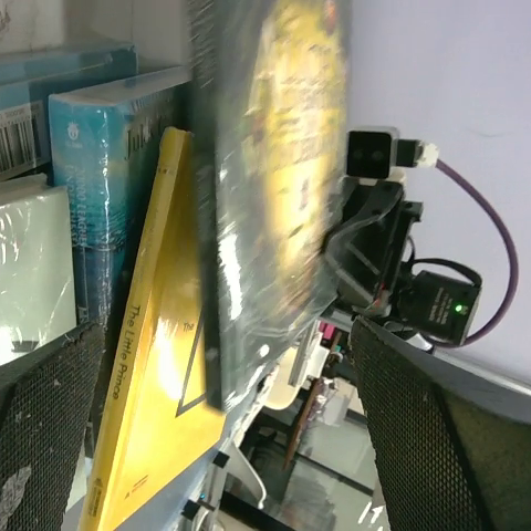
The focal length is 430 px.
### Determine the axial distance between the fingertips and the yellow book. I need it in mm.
8 mm

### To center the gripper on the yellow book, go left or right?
left

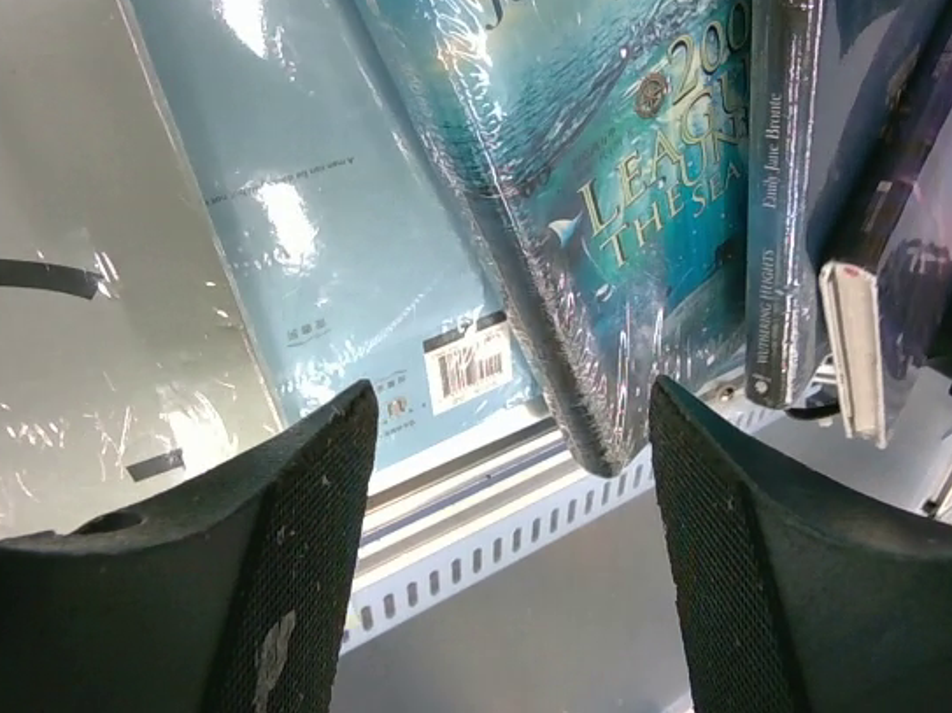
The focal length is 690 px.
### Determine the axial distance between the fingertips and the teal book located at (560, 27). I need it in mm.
72 mm

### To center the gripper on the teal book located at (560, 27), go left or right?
right

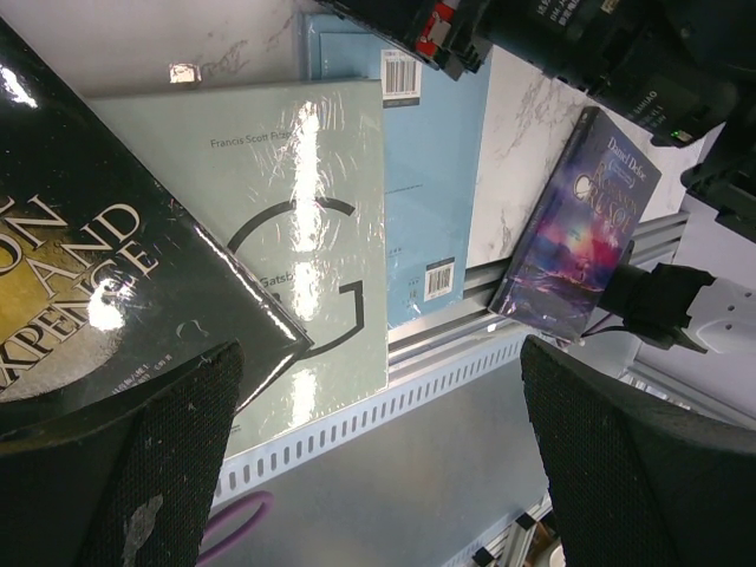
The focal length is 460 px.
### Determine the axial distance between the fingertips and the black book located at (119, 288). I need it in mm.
47 mm

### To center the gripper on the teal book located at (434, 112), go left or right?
right

